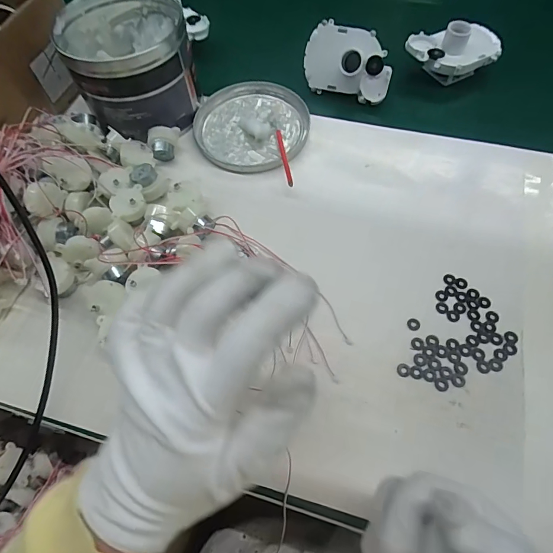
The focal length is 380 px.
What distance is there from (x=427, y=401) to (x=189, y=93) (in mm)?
382

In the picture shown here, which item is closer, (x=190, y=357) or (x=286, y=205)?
(x=190, y=357)

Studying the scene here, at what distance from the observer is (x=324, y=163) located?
410 millimetres

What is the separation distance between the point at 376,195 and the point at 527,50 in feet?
2.07

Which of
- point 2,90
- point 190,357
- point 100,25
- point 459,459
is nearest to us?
point 190,357

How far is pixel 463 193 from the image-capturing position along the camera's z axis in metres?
0.38

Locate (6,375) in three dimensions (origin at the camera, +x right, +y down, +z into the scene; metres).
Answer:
(-0.231, 0.084, 0.322)

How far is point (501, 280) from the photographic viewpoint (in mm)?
337

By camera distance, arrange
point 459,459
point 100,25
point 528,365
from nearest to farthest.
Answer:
point 459,459, point 528,365, point 100,25

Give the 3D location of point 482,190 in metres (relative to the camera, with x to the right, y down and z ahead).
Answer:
(0.206, -0.086, 0.378)

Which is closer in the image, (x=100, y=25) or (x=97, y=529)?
(x=97, y=529)

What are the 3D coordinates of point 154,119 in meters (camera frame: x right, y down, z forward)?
(-0.130, -0.167, 0.402)

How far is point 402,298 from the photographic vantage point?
0.34 meters

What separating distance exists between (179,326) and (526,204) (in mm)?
359

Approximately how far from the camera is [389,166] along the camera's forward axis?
0.40 metres

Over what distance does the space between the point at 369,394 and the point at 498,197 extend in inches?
9.36

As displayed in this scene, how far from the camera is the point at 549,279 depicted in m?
0.34

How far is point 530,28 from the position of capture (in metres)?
0.72

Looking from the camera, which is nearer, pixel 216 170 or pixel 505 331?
pixel 505 331

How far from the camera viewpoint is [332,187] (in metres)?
0.40

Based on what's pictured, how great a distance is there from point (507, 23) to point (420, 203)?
636 millimetres

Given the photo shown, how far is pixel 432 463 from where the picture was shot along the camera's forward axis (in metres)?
0.27

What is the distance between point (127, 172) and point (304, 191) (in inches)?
7.09
